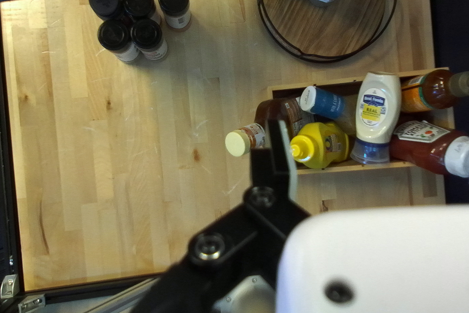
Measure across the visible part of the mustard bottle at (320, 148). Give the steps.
True span ≈ 7.0 cm
Opposite edges: (320, 122), (320, 168)
Apparent span = 168 − 122 = 46 px
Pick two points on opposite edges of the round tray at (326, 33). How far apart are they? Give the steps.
True span ≈ 25.3 cm
Opposite edges: (258, 7), (395, 7)
Apparent span = 395 − 258 = 137 px
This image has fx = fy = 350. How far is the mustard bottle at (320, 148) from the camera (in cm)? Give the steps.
Distance from the camera = focal length × true span ÷ apparent span = 350 × 7.0 ÷ 46 = 53.3 cm
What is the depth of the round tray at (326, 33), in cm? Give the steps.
Distance from the camera = focal length × true span ÷ apparent span = 350 × 25.3 ÷ 137 = 64.6 cm
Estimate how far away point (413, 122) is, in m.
0.54
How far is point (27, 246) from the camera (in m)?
0.59
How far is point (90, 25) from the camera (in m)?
0.60
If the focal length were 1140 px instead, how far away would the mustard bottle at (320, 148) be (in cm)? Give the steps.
Distance from the camera = focal length × true span ÷ apparent span = 1140 × 7.0 ÷ 46 = 173.5 cm
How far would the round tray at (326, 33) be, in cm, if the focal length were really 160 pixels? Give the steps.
Distance from the camera = focal length × true span ÷ apparent span = 160 × 25.3 ÷ 137 = 29.5 cm
